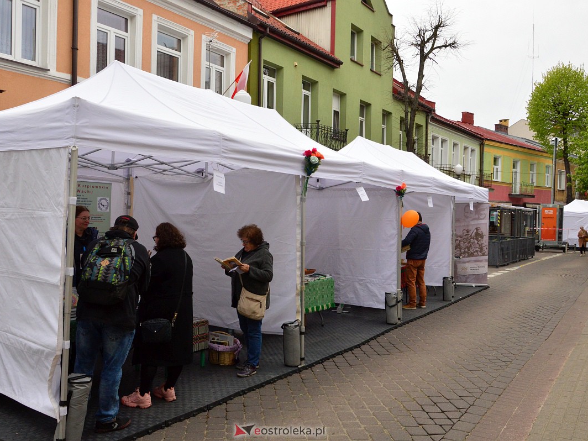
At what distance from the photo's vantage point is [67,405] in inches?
161

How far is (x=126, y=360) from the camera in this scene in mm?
6383

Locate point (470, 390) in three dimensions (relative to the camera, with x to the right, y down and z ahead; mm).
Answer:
(1904, 1839, 5996)

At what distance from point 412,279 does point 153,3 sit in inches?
336

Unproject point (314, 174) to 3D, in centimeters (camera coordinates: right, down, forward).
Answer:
(25, -55, 658)

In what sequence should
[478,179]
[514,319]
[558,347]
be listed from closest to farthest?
[558,347]
[514,319]
[478,179]

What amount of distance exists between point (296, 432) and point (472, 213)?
9.98m

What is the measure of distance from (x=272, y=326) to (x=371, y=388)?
1.91m

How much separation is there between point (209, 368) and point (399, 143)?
2028 cm

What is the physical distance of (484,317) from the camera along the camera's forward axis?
10.2 meters

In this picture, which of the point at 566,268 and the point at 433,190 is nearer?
the point at 433,190

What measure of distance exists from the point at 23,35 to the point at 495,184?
112 ft

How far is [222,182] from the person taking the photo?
17.6 ft

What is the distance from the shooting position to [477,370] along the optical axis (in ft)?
22.3

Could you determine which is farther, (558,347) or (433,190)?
(433,190)

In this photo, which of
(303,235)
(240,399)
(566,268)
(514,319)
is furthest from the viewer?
(566,268)

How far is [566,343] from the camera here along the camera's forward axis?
331 inches

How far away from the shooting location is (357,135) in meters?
21.5

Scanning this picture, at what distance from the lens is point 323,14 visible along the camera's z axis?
20334mm

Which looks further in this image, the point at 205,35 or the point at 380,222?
the point at 205,35

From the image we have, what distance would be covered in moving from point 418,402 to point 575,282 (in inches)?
496

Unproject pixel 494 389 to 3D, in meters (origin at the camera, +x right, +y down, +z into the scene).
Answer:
(2.20, 1.85, 6.10)

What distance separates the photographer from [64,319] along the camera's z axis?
4.10m
